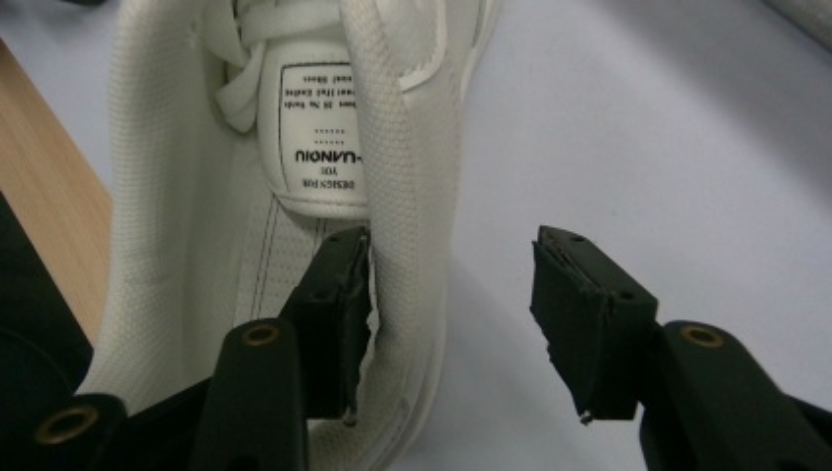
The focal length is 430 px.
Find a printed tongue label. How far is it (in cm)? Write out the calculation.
Pixel: (318, 122)
Edges: (311, 65), (326, 203)
Span in pixels = √((326 - 311)² + (203 - 65)²) = 139 px
Real span ≈ 4.1 cm
Distance = focal length × real span / span in pixels = 430 × 4.1 / 139 = 12.7 cm
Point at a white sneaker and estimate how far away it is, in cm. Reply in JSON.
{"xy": [250, 175], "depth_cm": 15.5}
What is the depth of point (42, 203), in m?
0.214
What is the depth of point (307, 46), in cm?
12.5
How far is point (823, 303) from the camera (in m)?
0.149
